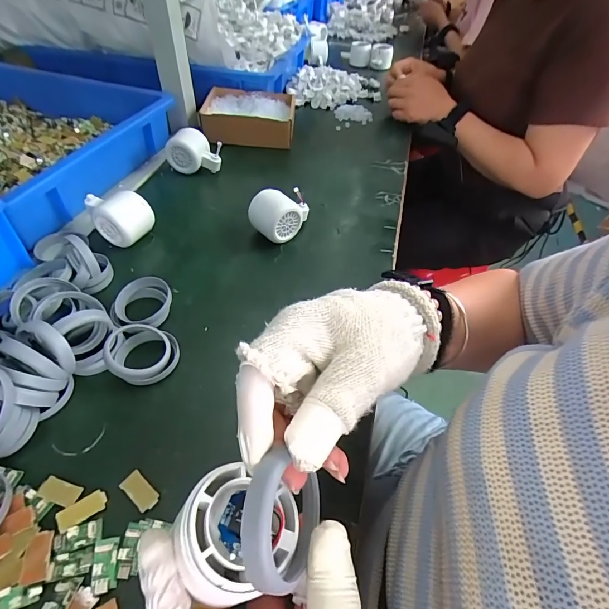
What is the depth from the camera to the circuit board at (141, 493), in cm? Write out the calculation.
Edges: (126, 477), (153, 507)
Physical size across the line of sight ≈ 3.2 cm
Size in pixels = √((153 - 126)² + (507 - 477)²) = 40 px
Focal length ≈ 360 px
Distance = focal length · physical size / size in pixels = 360 · 3.2 / 40 = 28.8 cm
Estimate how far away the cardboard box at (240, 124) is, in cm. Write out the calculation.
Edges: (198, 113), (293, 123)
Physical size across the line of sight ≈ 18.7 cm
Size in pixels = √((293 - 198)² + (123 - 113)²) = 96 px
Distance = focal length · physical size / size in pixels = 360 · 18.7 / 96 = 70.1 cm
